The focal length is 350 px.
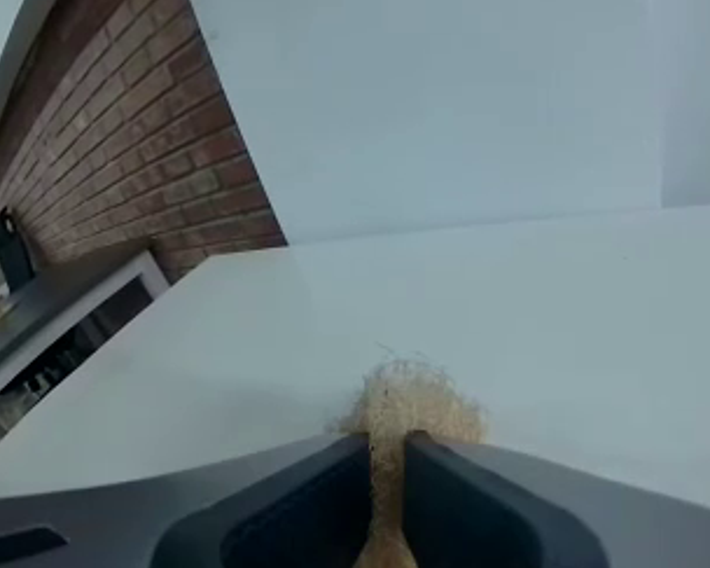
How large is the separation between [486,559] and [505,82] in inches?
11.13

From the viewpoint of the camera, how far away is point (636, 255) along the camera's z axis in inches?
7.82

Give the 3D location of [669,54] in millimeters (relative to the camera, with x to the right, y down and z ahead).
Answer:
(308, -226, 228)

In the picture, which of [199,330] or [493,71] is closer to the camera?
[493,71]

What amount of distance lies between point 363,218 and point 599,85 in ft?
0.813

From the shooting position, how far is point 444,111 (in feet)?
0.863

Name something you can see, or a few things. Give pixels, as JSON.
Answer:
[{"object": "tan scrubber", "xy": [400, 417]}]

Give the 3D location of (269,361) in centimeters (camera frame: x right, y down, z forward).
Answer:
(-6.3, 5.7, 25.7)

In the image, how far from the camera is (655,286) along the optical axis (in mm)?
173

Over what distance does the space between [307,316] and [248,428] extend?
0.340 feet

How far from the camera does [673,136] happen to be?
0.877 feet

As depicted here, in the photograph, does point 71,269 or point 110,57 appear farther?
point 71,269

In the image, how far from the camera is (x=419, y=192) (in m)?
0.318

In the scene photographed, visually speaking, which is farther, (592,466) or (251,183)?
(251,183)

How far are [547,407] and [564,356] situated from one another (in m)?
0.034

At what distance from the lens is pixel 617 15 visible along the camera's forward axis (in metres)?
0.162

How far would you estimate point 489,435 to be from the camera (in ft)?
0.497

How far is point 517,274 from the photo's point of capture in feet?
0.768
